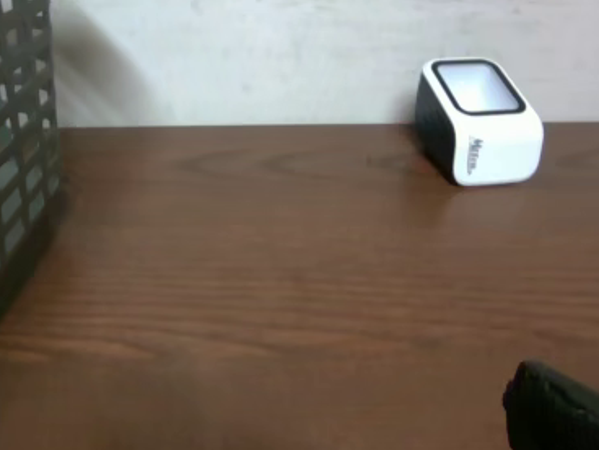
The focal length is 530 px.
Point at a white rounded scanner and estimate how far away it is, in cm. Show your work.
Pixel: (479, 124)
Endpoints: (415, 122), (541, 122)
Size in pixels = 541 - 415 = 126 px
True size ≈ 11.7 cm
Distance from the camera = focal length × true size / size in pixels = 530 × 11.7 / 126 = 49.2 cm
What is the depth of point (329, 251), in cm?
41.1
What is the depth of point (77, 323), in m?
0.347
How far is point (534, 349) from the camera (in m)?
0.326
